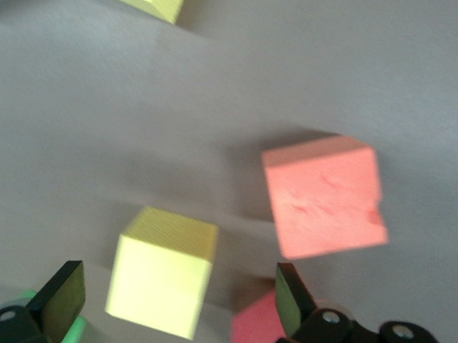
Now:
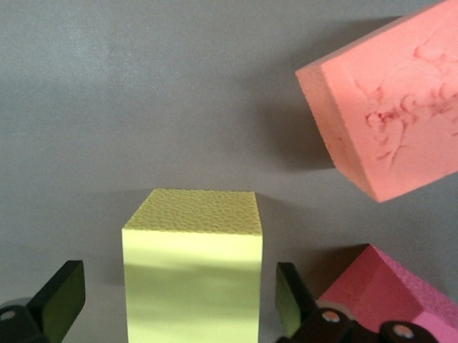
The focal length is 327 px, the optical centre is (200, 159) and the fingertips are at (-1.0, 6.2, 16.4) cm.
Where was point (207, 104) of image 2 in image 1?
[199, 159]
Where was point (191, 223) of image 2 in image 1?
[168, 242]
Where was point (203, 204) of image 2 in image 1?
[179, 229]
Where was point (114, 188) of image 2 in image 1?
[118, 199]
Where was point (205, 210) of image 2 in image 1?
[179, 234]
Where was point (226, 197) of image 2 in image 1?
[196, 225]
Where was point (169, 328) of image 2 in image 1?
[135, 304]
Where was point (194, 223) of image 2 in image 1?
[167, 241]
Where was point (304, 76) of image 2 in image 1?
[264, 161]
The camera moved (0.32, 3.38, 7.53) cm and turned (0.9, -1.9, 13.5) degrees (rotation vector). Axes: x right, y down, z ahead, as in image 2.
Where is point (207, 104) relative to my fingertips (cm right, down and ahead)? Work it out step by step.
Match in image 1: (199, 159)
Lens distortion: small
Without the rotation = (199, 159) rotated by (-0.9, 1.9, -13.5) degrees = (210, 163)
Parallax in y = 163 - 104 = 59 px
Pixels from centre = 163 - 159 = 4 px
Depth = (focal length * move down - pixels from centre * move ahead) / parallax = (327 * 3.38 - 4 * 7.53) / 59 = (1105.26 - 30.12) / 59 = 1075.14 / 59 = 18.2 cm
Right of the camera = (x - centre x) * depth / focal length = (207 - 200) * 18.2 / 327 = 0.4 cm
Down from the camera = (y - centre y) * depth / focal length = (104 - 159) * 18.2 / 327 = -3.1 cm
From the fingertips = (right, down, depth) - fingertips = (0.4, -3.1, 18.2) - (-1.0, 6.2, 16.4) = (1.4, -9.3, 1.8) cm
Would the fingertips close on that exact spot? no
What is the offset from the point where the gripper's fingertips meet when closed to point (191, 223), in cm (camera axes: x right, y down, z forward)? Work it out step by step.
Match in image 1: (168, 242)
Lens distortion: small, but the point shifts too little to triangulate reliably
Depth by eye ≈ 14.5 cm
Right of the camera = (x - centre x) * depth / focal length = (191 - 200) * 14.5 / 327 = -0.4 cm
Down from the camera = (y - centre y) * depth / focal length = (223 - 159) * 14.5 / 327 = 2.8 cm
From the fingertips = (right, down, depth) - fingertips = (-0.4, 2.8, 14.5) - (-1.0, 6.2, 16.4) = (0.6, -3.4, -1.9) cm
Would the fingertips close on that exact spot? no
